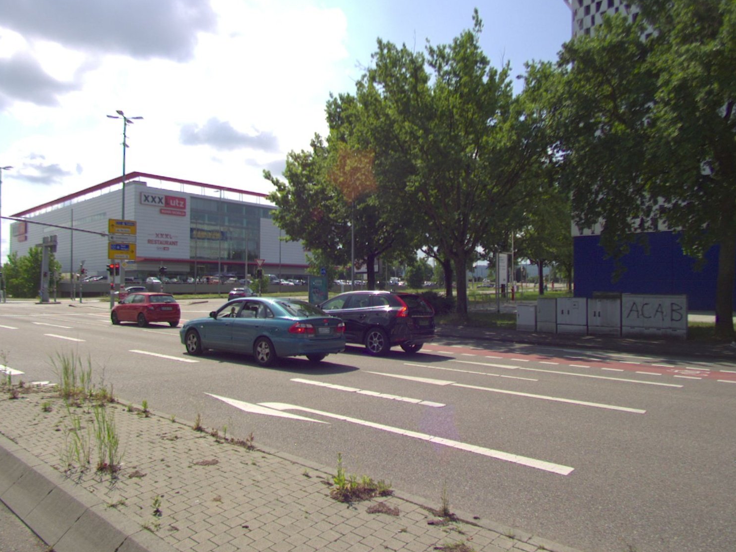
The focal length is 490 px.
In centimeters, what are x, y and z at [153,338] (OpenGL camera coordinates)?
(-720, -205, -1616)

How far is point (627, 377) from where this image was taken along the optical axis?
10.3 m

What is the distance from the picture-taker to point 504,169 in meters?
24.1

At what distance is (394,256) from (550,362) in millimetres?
27054

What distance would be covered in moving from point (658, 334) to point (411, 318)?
11.6m

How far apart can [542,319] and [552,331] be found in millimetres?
616

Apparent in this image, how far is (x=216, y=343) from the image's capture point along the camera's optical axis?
1095 centimetres

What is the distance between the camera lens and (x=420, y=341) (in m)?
11.9

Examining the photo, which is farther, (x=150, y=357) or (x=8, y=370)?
(x=150, y=357)

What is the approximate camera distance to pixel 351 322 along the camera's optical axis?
1002 cm

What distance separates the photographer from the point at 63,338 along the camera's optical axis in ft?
50.0

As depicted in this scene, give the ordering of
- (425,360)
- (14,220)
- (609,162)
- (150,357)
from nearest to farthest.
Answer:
(150,357) → (425,360) → (609,162) → (14,220)

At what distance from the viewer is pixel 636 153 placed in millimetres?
16813

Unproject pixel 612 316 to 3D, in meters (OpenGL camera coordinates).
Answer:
(9.32, -1.51, -19.49)

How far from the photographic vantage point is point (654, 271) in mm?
31734

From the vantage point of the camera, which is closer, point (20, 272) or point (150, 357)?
point (150, 357)

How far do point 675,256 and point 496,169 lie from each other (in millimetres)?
16693

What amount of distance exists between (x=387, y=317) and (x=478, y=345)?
6.25 m

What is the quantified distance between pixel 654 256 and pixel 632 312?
15.1m

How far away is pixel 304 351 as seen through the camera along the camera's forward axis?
9.29 meters

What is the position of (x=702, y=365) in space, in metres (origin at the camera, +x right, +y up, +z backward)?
(8.48, -2.23, -13.11)

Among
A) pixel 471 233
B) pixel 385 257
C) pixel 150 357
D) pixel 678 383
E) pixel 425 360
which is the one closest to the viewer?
pixel 678 383

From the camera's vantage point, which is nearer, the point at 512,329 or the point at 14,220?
the point at 512,329
